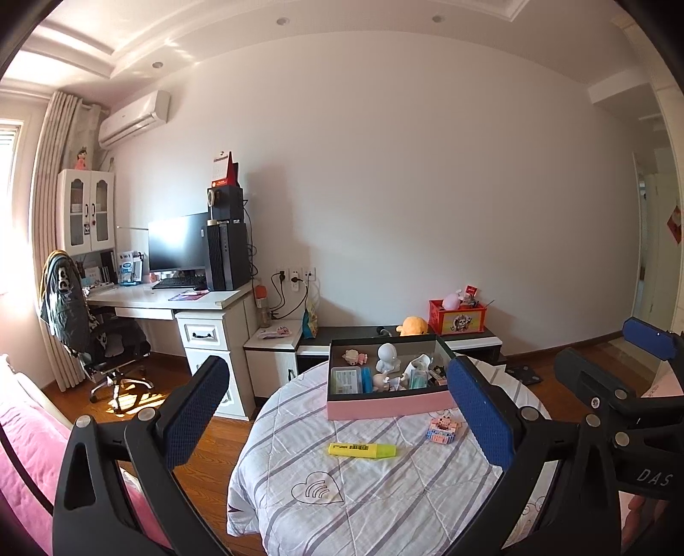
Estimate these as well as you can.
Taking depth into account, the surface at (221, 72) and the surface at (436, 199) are 1.88 m apart.
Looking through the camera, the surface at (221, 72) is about 1.41 m away.
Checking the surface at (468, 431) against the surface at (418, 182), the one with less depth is the surface at (468, 431).
